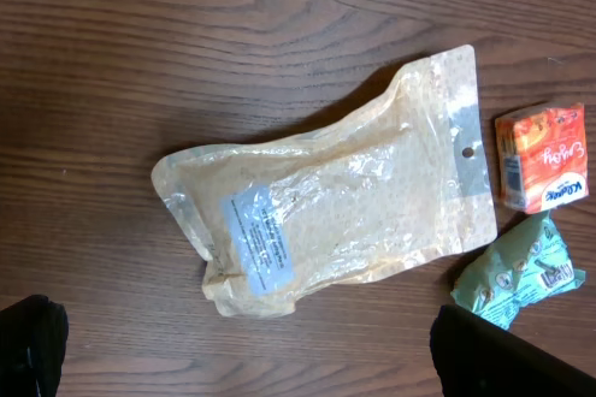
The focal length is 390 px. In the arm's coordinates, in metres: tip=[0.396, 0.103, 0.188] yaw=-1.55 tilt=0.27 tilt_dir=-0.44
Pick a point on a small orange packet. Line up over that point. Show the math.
Small orange packet: pixel (541, 131)
Spot straight below the gripper: (211, 180)
Offset right in the picture: about 0.236 m
Offset up in the picture: about 0.033 m
Picture right, in the arm's axes = (cos(yaw), sin(yaw)) = (cos(-1.55), sin(-1.55)) = (0.021, -1.000)
Picture up, in the arm's axes = (-sin(yaw), cos(yaw)) = (1.000, 0.021)
Move = offset right * picture right + offset up * picture up = 0.236 * (0.021, -1.000) + 0.033 * (1.000, 0.021) = (0.038, -0.235) m
Target = tip + move = (0.396, 0.103) + (0.038, -0.235) = (0.434, -0.132) m
Length of the move = sqrt(0.038^2 + (-0.235)^2) = 0.238 m
Lined up before the move (within 0.02 m)? 0.238 >= 0.02, so no
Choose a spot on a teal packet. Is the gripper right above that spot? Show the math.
Teal packet: pixel (523, 271)
Spot straight below the gripper: (211, 180)
Offset right in the picture: about 0.237 m
Offset up in the picture: about -0.073 m
Picture right, in the arm's axes = (cos(yaw), sin(yaw)) = (cos(-1.55), sin(-1.55)) = (0.021, -1.000)
Picture up, in the arm's axes = (-sin(yaw), cos(yaw)) = (1.000, 0.021)
Move = offset right * picture right + offset up * picture up = 0.237 * (0.021, -1.000) + (-0.073) * (1.000, 0.021) = (-0.068, -0.239) m
Target = tip + move = (0.396, 0.103) + (-0.068, -0.239) = (0.328, -0.136) m
Length of the move = sqrt((-0.068)^2 + (-0.239)^2) = 0.248 m
Lined up (within 0.02 m)? 0.248 >= 0.02, so no
